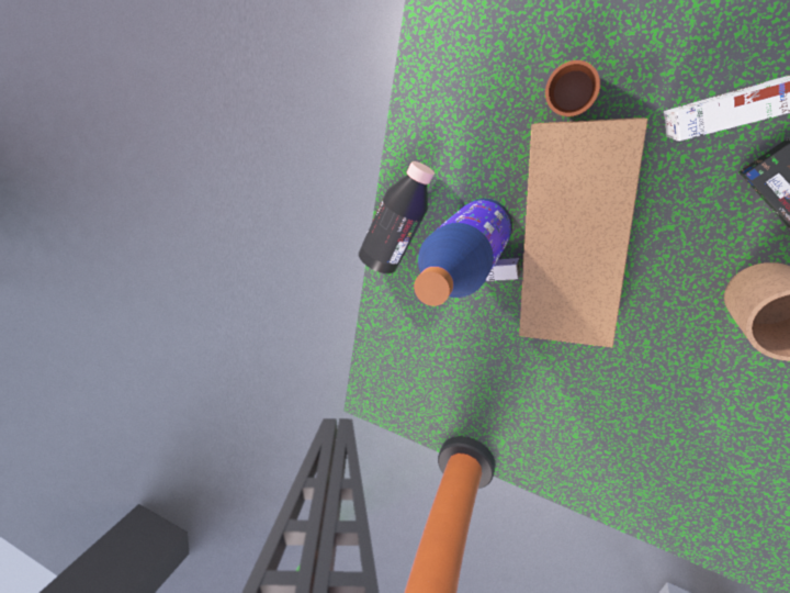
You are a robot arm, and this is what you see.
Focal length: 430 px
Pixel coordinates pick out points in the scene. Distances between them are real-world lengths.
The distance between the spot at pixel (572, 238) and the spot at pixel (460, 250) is 15 cm.
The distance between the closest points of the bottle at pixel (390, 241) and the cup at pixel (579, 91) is 14 cm.
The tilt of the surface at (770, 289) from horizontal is 89 deg.
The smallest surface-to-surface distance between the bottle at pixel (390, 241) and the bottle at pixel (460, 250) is 3 cm.
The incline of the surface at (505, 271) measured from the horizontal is 1 deg.
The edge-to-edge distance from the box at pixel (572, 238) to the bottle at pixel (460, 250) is 2 cm.
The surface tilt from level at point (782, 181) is 0 deg.
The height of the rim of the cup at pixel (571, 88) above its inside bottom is 5 cm.
